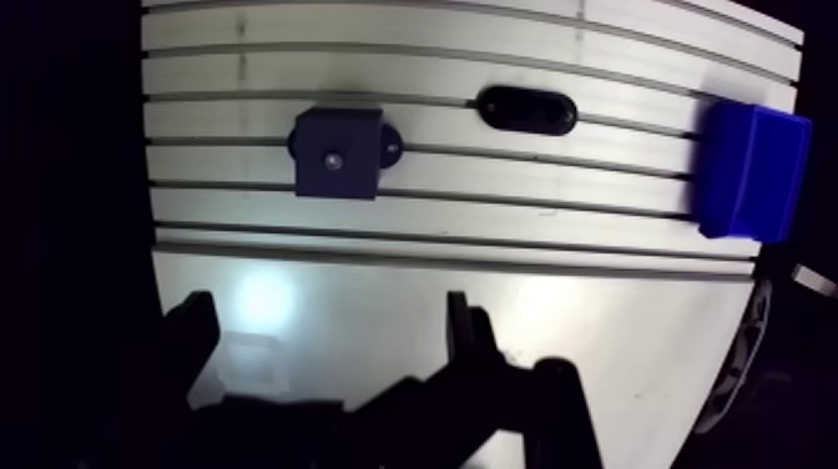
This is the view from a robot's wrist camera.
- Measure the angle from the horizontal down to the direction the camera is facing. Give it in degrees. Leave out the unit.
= 70
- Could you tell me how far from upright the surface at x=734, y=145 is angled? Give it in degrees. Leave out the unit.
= 4
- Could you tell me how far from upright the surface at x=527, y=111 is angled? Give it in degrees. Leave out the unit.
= 70
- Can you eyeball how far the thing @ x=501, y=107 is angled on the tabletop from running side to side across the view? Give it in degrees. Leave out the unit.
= 2
